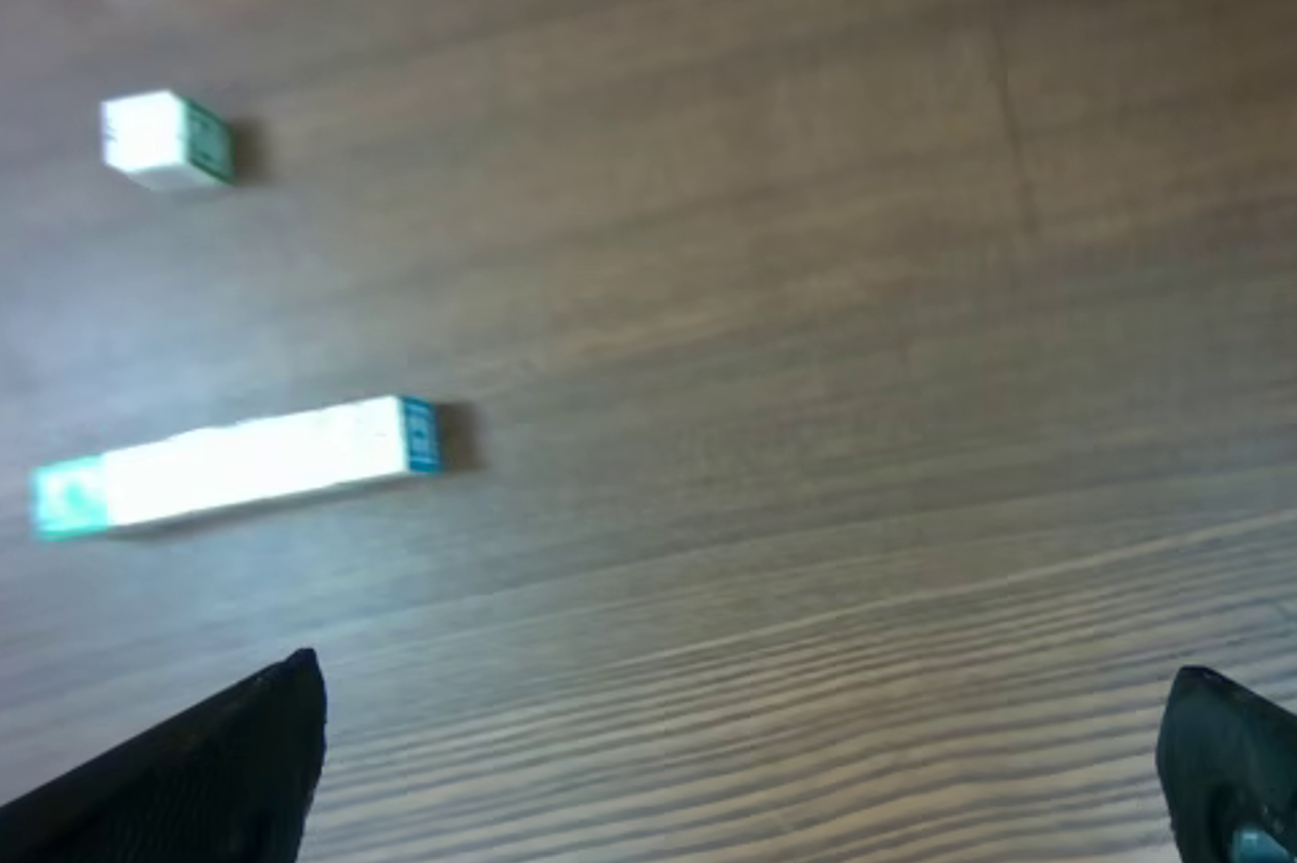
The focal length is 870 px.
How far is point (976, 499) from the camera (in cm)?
33.5
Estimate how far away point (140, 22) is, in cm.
39.5
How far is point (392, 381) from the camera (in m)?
0.360
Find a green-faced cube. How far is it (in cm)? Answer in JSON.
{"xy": [164, 135], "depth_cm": 35.1}
